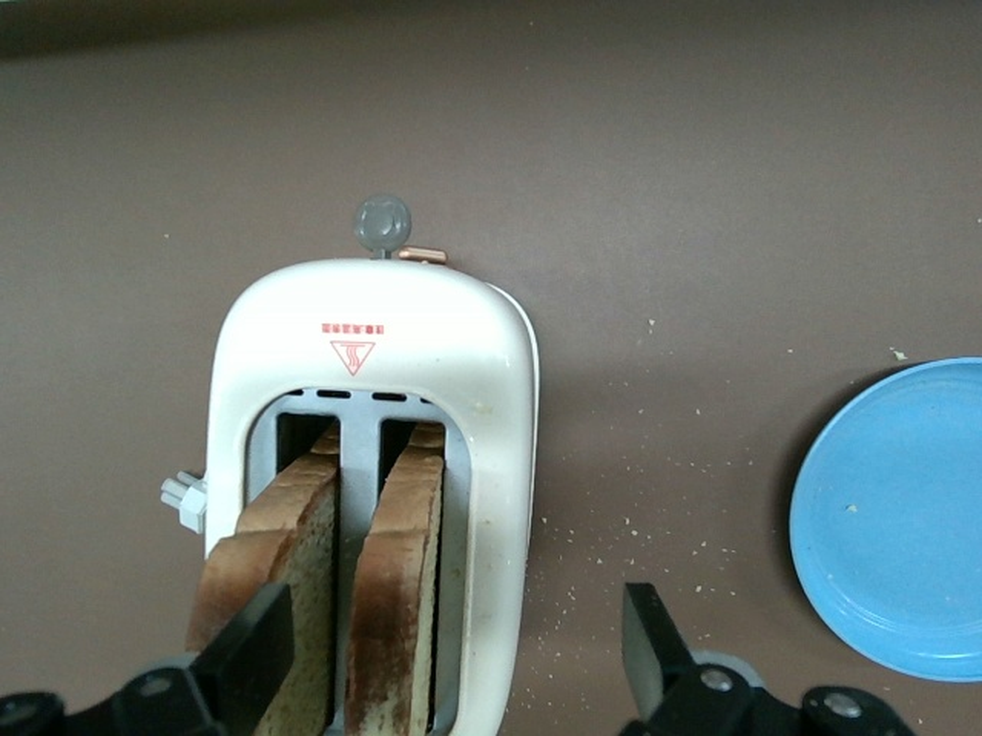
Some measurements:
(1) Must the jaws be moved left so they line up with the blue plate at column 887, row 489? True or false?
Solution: false
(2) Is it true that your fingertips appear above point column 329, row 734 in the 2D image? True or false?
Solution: true
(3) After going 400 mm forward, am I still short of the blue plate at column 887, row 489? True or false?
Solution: false
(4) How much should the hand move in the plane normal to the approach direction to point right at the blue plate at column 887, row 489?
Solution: right 254 mm; down 27 mm
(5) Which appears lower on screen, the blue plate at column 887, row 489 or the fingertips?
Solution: the fingertips
